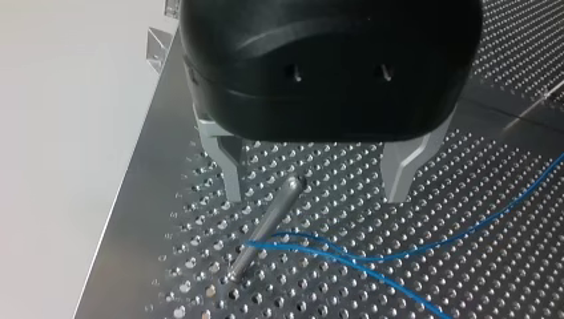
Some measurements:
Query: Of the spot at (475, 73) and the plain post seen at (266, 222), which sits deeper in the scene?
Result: spot at (475, 73)
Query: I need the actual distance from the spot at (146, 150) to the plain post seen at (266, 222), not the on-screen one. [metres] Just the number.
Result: 0.176
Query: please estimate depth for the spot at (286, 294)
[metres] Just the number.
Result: 0.353
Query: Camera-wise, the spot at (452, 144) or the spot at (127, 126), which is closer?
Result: spot at (127, 126)
